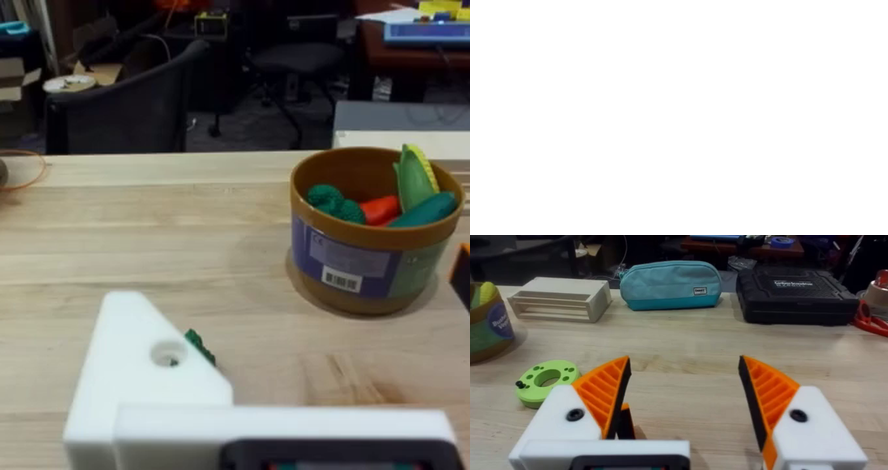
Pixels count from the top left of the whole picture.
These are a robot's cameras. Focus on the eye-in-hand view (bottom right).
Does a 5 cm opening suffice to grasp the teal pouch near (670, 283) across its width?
no
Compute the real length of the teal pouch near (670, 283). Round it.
23 cm
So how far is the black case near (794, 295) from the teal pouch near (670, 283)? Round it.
27 cm
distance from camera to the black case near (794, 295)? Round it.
49 cm
